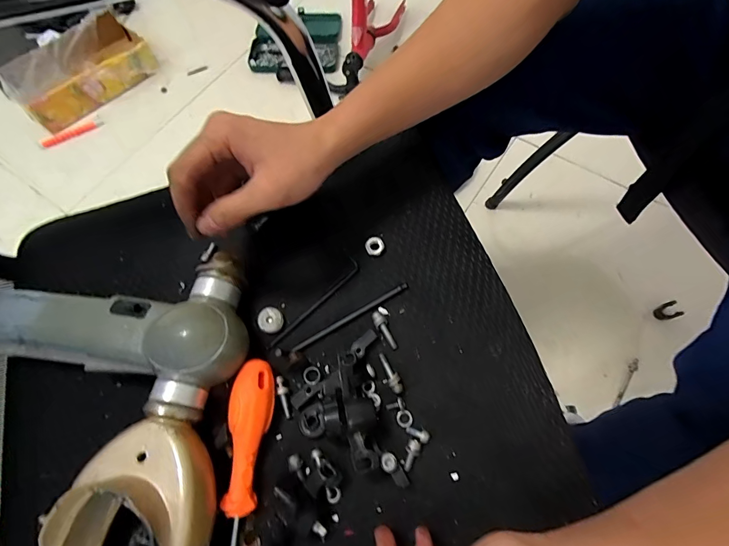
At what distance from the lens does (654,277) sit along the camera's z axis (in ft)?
2.615

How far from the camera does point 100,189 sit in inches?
37.76

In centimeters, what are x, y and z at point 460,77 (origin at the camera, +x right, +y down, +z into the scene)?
(7.8, -16.0, 31.1)

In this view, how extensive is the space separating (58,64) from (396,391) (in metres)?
1.186

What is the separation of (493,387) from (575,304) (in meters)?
0.638

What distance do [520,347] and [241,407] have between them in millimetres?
225

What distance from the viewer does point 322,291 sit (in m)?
0.341

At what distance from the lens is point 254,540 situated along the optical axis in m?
0.269

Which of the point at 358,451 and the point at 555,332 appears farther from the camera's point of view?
the point at 555,332

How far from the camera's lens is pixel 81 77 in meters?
0.964

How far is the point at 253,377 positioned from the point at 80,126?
1084 mm

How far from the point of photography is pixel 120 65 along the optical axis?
3.296 feet

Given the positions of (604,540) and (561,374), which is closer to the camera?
(604,540)

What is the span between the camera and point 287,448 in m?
0.297

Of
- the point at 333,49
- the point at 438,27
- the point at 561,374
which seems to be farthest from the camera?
the point at 333,49

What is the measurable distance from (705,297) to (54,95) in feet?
5.081

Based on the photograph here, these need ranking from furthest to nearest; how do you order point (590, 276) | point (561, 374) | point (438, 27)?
1. point (590, 276)
2. point (561, 374)
3. point (438, 27)

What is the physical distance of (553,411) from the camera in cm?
29.3

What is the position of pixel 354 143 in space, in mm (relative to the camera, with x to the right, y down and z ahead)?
(-8, -102, 301)

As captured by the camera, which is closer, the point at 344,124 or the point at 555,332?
the point at 344,124

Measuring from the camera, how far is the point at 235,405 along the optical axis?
286 mm

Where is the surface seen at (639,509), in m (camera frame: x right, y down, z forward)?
(0.137, 0.118, 0.189)

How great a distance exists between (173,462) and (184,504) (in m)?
0.027
